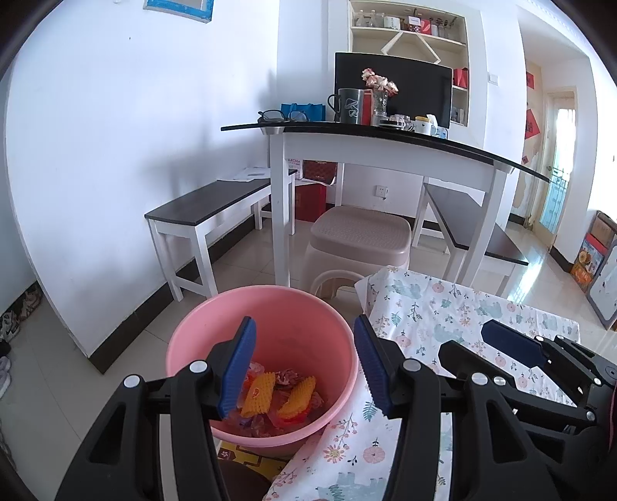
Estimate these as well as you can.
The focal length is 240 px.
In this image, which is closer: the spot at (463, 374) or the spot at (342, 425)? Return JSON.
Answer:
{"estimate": "spot at (463, 374)"}
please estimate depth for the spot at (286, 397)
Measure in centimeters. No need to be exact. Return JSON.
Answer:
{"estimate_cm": 34}
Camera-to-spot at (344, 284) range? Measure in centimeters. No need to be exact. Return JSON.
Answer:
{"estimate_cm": 62}
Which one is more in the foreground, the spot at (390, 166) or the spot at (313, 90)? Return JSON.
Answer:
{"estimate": "spot at (390, 166)"}
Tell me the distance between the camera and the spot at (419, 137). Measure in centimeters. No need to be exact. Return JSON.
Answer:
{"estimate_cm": 35}
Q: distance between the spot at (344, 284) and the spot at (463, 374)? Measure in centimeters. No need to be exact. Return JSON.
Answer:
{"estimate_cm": 52}
